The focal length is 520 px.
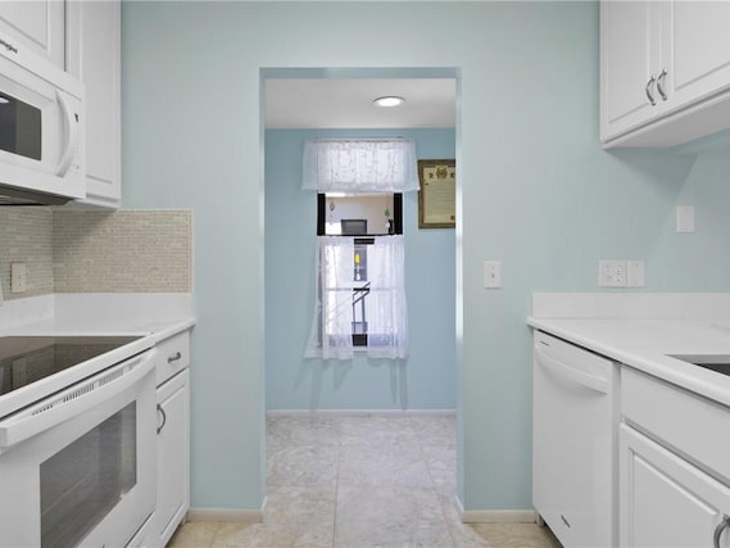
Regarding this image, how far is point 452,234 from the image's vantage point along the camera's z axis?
13.1 feet

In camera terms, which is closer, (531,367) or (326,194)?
(531,367)

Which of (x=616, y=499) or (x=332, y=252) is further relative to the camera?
(x=332, y=252)

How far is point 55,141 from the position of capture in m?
1.51

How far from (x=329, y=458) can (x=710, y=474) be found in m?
2.25

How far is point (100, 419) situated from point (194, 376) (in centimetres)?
87

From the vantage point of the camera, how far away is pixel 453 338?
4018mm

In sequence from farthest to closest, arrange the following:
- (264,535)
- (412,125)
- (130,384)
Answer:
(412,125) → (264,535) → (130,384)

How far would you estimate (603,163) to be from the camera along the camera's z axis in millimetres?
2187

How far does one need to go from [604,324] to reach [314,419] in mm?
2438

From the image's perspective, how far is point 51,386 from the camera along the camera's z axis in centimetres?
112

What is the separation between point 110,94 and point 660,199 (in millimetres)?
2295

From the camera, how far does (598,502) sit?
156cm

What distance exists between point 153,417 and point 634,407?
146cm

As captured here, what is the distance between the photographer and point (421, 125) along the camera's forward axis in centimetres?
389

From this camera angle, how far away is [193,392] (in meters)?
2.19

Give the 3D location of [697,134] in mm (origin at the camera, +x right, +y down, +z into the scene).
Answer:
(1210, -509, 1887)

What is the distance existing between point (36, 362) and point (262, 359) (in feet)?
3.40

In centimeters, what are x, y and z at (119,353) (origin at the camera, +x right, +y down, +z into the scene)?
(-70, 23, 146)

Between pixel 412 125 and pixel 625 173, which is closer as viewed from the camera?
pixel 625 173

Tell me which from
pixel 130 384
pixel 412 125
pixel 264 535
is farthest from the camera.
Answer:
pixel 412 125

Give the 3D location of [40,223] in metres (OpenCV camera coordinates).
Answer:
(-1.33, -0.21, 2.11)

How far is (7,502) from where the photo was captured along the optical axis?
97cm
